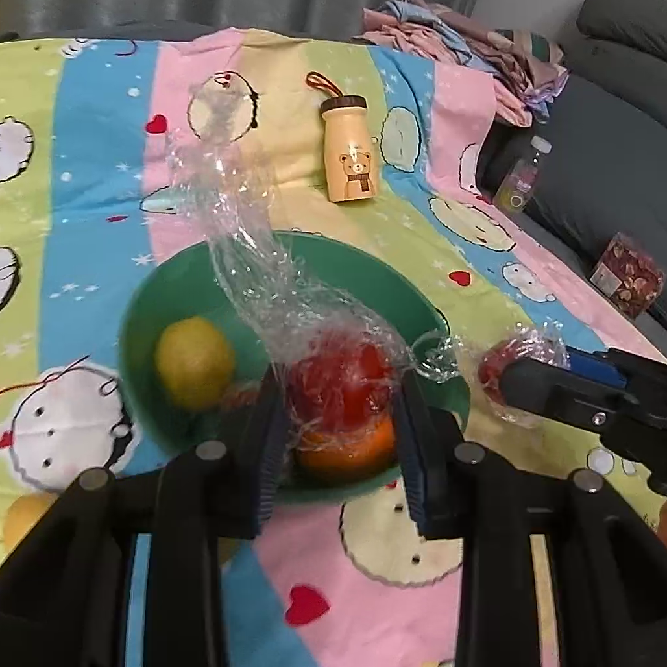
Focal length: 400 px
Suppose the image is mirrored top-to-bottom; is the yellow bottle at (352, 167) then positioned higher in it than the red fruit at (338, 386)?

No.

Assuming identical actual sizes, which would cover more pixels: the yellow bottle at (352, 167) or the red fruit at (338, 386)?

The red fruit.

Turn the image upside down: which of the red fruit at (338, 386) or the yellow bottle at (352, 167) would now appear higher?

The red fruit.

